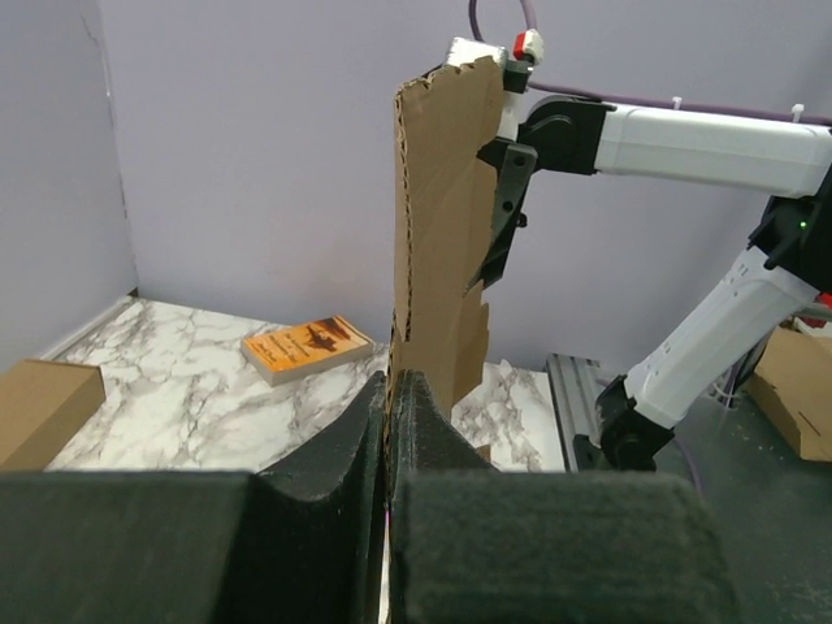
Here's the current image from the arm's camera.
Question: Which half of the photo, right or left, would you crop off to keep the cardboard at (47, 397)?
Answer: right

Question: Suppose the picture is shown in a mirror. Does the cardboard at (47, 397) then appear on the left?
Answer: no

